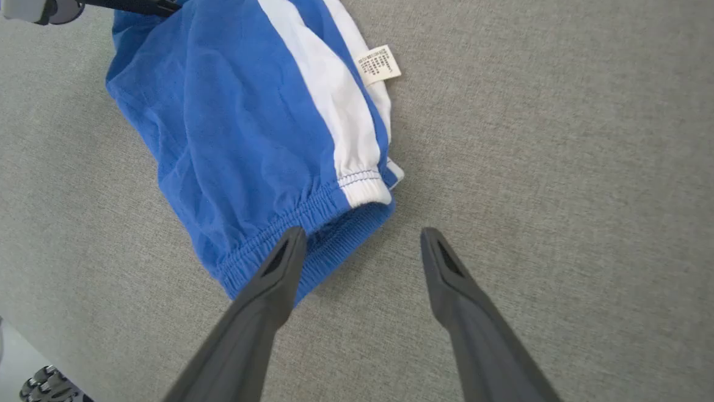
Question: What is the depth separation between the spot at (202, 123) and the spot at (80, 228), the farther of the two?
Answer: 62 millimeters

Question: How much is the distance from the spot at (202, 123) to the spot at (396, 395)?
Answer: 204 millimeters

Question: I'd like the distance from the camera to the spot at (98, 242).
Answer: 245 millimeters

